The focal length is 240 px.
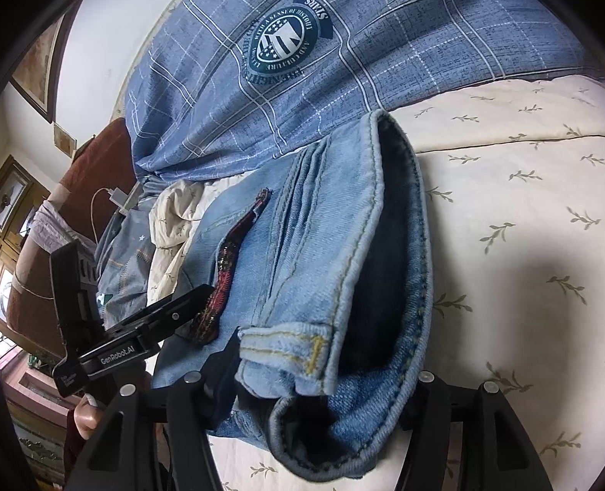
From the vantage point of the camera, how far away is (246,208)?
170 millimetres

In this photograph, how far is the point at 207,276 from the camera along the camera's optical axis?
17.3cm

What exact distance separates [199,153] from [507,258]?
470mm

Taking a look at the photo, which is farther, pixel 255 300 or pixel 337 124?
pixel 337 124

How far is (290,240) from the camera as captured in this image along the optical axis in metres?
0.124

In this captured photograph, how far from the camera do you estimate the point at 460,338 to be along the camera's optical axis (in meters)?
0.086

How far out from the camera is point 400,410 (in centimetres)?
5.9

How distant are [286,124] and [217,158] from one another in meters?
0.167

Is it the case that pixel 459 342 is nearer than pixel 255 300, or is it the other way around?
pixel 459 342

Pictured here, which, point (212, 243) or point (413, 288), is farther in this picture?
point (212, 243)

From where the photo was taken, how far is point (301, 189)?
13.7 centimetres

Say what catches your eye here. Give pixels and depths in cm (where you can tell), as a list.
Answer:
- red plaid lining strip (225,259): 15.3 cm
- brown headboard (98,170)

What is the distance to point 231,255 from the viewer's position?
15.5 centimetres

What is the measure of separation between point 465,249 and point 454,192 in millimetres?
46

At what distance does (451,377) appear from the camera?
0.079 metres

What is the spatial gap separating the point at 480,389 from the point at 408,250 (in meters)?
0.067

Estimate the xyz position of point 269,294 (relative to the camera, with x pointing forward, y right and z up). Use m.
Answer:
(0.120, -0.017, -0.026)

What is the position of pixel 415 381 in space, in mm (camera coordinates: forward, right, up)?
(64, 39, -45)
